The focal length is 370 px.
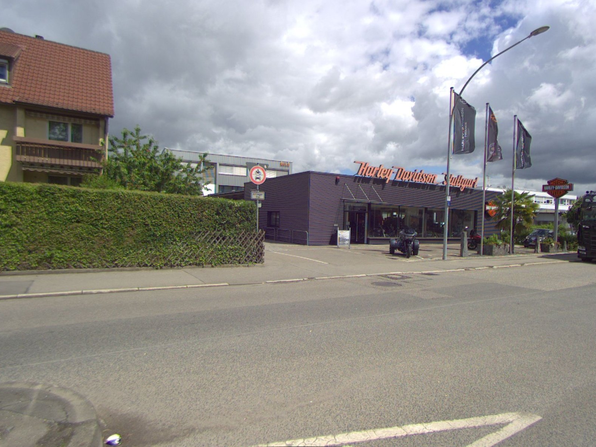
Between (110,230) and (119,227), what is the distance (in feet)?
0.72

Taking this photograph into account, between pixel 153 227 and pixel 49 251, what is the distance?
7.80ft

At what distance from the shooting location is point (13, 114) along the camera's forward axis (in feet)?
59.5

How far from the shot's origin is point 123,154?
19764mm

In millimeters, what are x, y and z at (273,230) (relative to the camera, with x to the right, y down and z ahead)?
(-1735, 493, 26151)

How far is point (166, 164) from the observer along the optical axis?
1835cm

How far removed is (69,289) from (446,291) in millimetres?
8037

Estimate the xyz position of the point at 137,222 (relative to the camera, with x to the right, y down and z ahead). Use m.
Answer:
(-4.26, -0.01, 9.80)

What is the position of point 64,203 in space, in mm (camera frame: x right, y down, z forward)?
(-5608, -459, 8930)

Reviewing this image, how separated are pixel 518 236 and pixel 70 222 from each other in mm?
34309

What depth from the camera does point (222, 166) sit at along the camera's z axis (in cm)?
5873

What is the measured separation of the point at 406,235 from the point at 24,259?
557 inches

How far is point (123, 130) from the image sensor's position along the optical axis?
64.5 ft

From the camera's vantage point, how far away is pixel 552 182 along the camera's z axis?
27.0 m

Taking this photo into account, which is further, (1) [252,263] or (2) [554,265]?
(2) [554,265]

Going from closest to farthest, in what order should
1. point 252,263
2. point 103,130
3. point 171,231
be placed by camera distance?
point 171,231 < point 252,263 < point 103,130

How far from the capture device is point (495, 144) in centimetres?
2045

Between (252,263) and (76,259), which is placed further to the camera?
(252,263)

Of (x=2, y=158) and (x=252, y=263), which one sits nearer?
(x=252, y=263)

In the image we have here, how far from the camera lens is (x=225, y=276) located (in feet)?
30.0

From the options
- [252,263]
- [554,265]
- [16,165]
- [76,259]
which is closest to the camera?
[76,259]

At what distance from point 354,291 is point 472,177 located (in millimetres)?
25477

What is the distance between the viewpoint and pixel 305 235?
22179 millimetres
